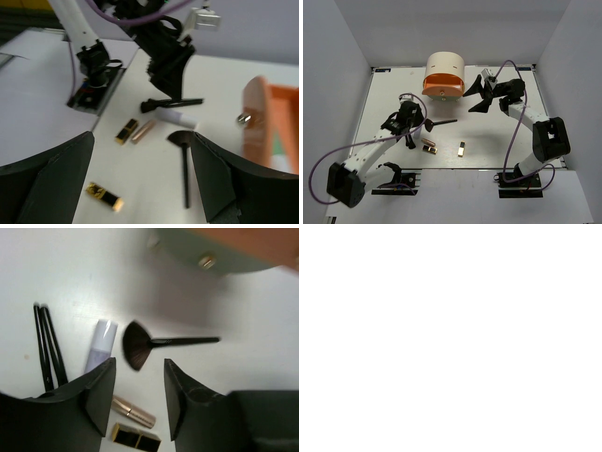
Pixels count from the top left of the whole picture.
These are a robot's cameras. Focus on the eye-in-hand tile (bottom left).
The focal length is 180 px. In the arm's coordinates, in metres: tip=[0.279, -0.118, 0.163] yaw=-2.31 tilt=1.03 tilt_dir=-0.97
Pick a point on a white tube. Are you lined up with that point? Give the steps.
White tube: pixel (101, 345)
Going straight down, the gripper lands at: (109, 361)
Offset right in the image ≈ -0.016 m
Offset up in the image ≈ 0.022 m
Image right, in the arm's axes = (cos(yaw), sin(yaw)) = (cos(-2.31), sin(-2.31)) = (-0.674, -0.739)
Image up, in the arm's axes = (-sin(yaw), cos(yaw)) = (0.739, -0.674)
Move = offset right × image right + offset up × image up = -0.016 × (-0.674, -0.739) + 0.022 × (0.739, -0.674) = (0.027, -0.003) m
Target = tip + move = (0.279, -0.118) + (0.027, -0.003) = (0.306, -0.121) m
Length of the move = √(0.027² + (-0.003)²) = 0.027 m
Lined up (within 0.02 m)? 0.027 ≥ 0.02, so no
